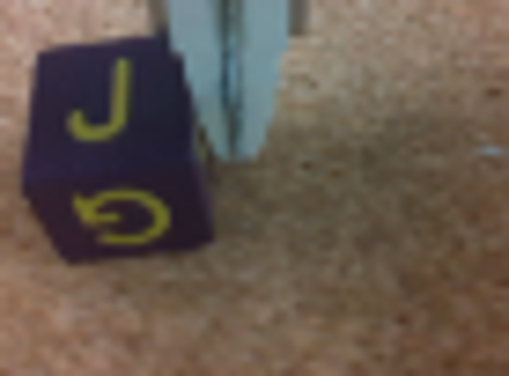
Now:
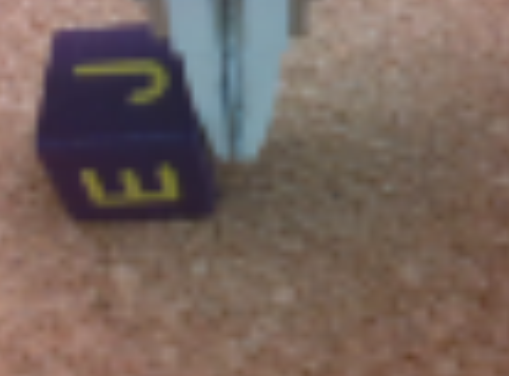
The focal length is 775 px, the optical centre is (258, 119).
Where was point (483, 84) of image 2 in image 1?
hidden
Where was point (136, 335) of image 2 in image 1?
out of view
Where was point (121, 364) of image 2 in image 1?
out of view
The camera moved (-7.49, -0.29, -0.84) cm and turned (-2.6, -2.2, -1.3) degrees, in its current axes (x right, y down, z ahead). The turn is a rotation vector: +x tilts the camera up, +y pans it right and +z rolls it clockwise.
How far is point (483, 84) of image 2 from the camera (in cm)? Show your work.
Match in image 1: hidden, so can't triangulate
Depth ≈ 21.3 cm
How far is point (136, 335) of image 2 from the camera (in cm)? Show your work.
Match in image 1: out of view, so can't triangulate
Depth ≈ 17.6 cm
